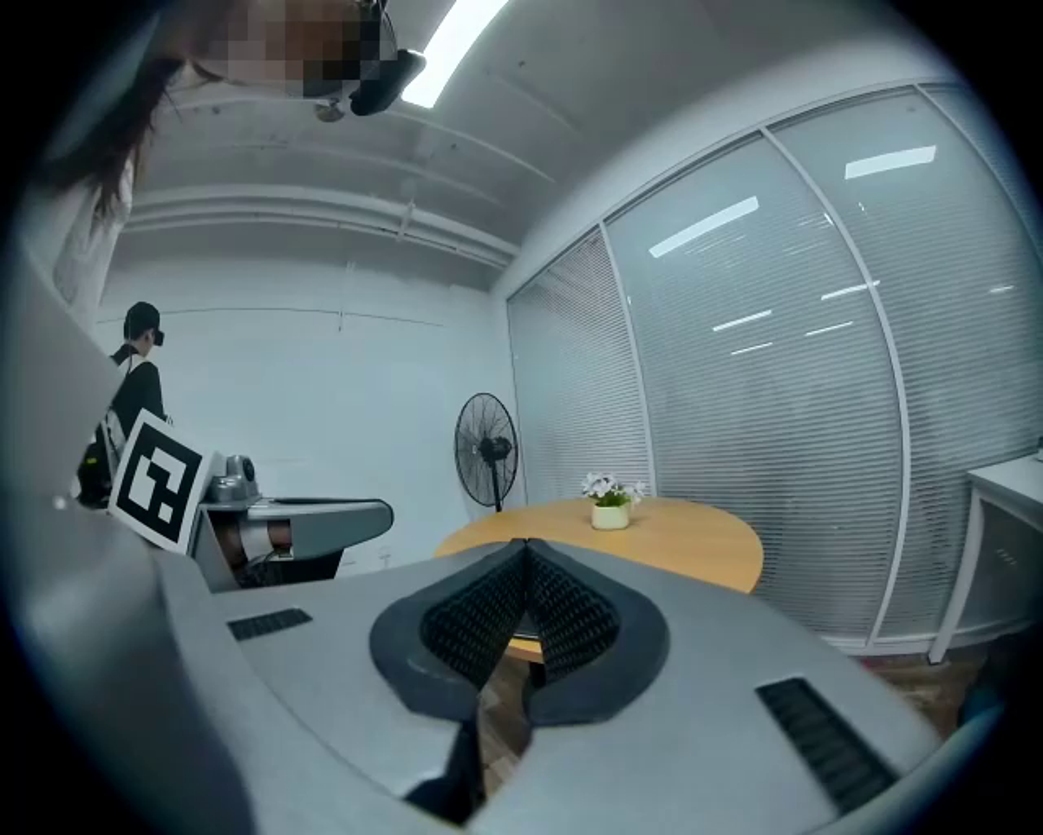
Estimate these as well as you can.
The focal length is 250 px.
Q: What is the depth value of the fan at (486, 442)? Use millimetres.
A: 1654 mm
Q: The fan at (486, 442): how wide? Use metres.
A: 0.411 m
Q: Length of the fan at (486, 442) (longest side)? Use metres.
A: 0.781 m
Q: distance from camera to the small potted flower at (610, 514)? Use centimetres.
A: 75.1 cm
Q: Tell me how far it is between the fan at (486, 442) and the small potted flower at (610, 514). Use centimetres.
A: 106.7 cm
